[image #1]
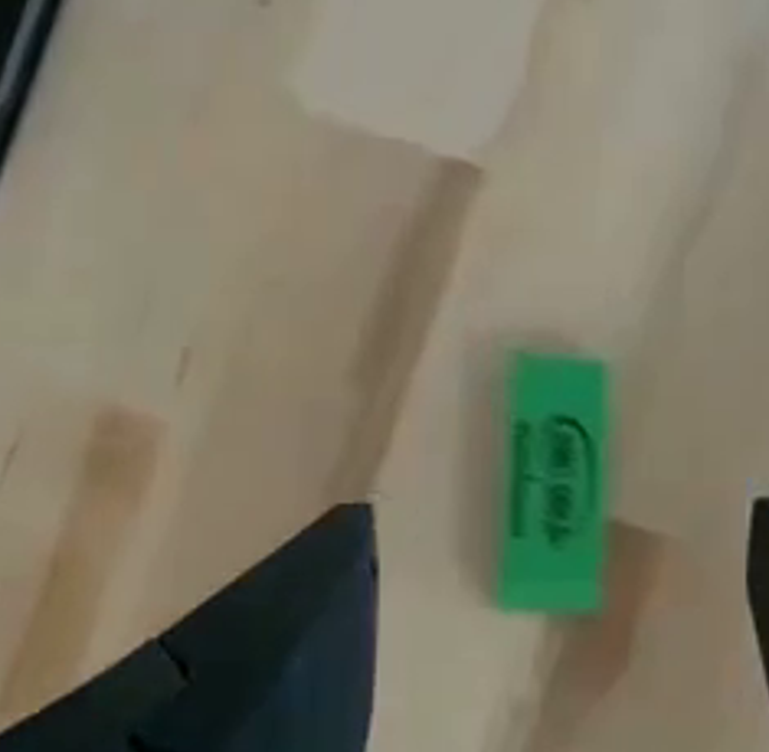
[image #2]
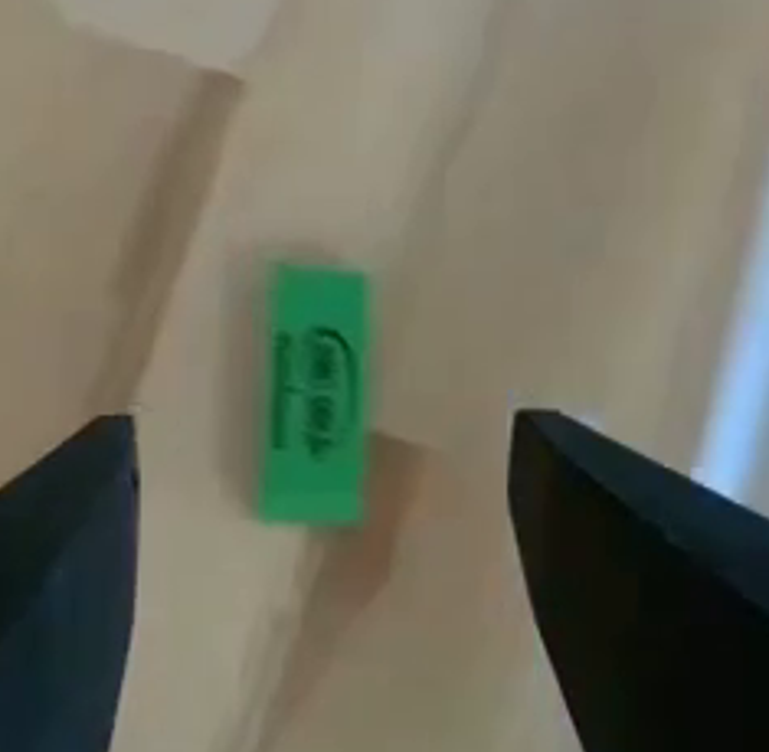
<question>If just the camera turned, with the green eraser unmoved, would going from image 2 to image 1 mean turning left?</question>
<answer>Yes</answer>
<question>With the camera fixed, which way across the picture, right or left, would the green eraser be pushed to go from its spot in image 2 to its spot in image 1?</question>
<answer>Right</answer>
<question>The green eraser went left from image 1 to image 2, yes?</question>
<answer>Yes</answer>
